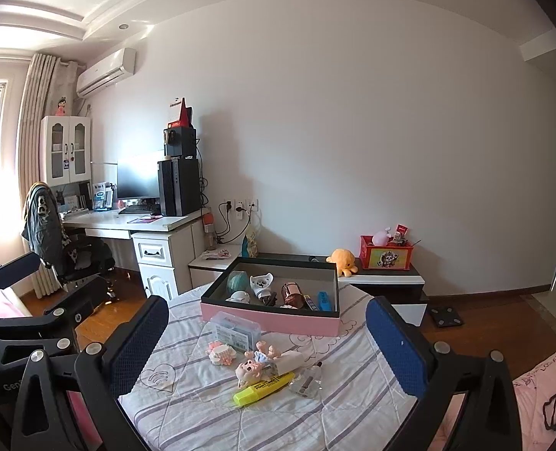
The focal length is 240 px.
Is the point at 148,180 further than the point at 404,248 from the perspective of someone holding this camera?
Yes

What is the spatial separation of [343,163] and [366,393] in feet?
4.768

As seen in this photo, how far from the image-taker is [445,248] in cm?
150.5

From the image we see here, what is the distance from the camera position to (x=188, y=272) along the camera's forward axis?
1440mm

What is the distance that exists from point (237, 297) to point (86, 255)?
172.8 cm

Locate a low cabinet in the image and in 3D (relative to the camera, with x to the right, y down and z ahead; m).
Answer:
(385, 279), at (0.646, 0.319, 1.285)

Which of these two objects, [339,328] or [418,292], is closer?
[339,328]

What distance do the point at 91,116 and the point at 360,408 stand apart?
301.9cm

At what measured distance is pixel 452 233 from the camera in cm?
147.0

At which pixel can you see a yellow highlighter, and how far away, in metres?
(264,387), 0.288 metres

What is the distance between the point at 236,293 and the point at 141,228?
105.1 cm

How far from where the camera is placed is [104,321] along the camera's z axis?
1343 mm

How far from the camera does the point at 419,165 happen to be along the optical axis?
142.9 cm

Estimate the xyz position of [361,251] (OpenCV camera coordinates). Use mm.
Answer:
(578, 175, 1553)

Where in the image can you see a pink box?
(266, 318)

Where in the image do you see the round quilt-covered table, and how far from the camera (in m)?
(193, 429), 0.208 m

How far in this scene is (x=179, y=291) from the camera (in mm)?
1344

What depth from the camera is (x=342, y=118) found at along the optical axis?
146.2cm

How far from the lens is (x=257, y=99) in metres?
1.523

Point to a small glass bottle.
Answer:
(308, 383)

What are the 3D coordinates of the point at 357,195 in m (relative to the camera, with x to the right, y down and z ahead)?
(0.546, -0.207, 1.552)

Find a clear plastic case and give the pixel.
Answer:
[235,331]

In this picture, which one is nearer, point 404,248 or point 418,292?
point 418,292
